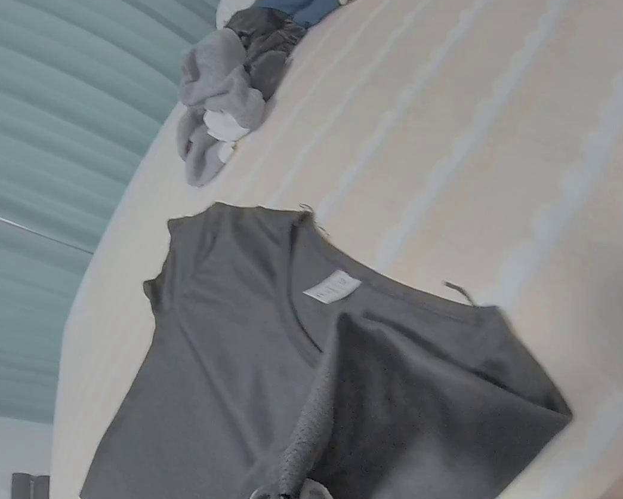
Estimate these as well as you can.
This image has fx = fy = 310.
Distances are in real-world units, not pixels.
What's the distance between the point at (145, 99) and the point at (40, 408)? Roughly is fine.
It comes to 91 inches.
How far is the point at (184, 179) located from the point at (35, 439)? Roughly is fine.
About 99 inches, straight-line.
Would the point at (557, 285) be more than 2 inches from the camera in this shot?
yes
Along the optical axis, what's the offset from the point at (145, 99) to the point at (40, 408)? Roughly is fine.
Approximately 10 inches.
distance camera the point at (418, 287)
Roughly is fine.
It's 7 inches away.
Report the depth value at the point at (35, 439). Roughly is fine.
58 inches or so.
